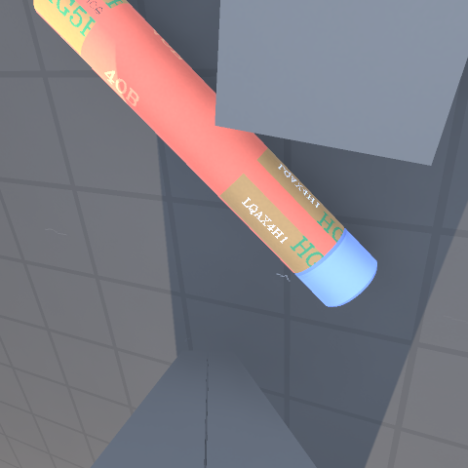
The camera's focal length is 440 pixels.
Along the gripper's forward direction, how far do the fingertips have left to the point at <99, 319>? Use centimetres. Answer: 3.8 centimeters
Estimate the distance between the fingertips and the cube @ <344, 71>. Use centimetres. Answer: 10.5 centimeters
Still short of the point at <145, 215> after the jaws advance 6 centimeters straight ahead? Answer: no
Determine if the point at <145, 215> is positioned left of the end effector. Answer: yes
